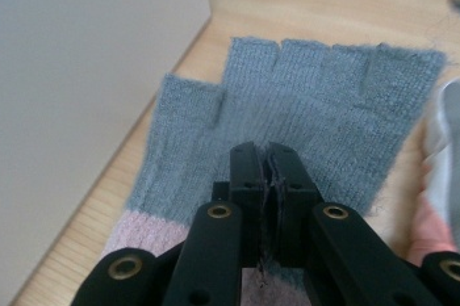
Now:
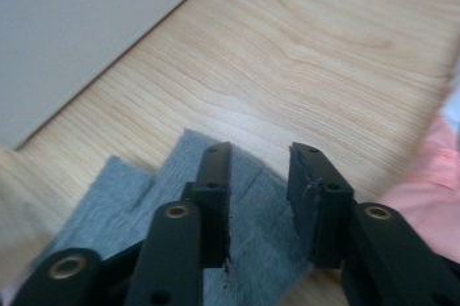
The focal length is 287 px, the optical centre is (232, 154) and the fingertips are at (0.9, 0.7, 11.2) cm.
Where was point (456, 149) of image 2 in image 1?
[450, 242]
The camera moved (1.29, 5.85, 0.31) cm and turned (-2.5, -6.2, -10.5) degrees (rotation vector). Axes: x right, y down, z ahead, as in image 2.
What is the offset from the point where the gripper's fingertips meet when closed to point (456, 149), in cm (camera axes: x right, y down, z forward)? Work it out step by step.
Match in image 1: (450, 242)
Lens distortion: small
With the camera's turn undone = (450, 242) rotated by (2.5, 6.2, 10.5) degrees = (478, 280)
Disparity in y = 280 - 149 = 131 px
Pixels from centre = 280 - 154 = 126 px
Depth = (focal length * move down - pixels from centre * move ahead) / disparity = (287 * 5.85 - 126 * 0.31) / 131 = (1678.95 - 39.06) / 131 = 1639.89 / 131 = 12.5 cm
Right of the camera = (x - centre x) * depth / focal length = (456 - 232) * 12.5 / 287 = 9.8 cm
Down from the camera = (y - centre y) * depth / focal length = (149 - 154) * 12.5 / 287 = -0.2 cm
From the fingertips = (right, down, depth) - fingertips = (9.8, -0.2, 12.5) - (0.9, 0.7, 11.2) = (8.9, -0.9, 1.3) cm
Is that point where the fingertips would close? no
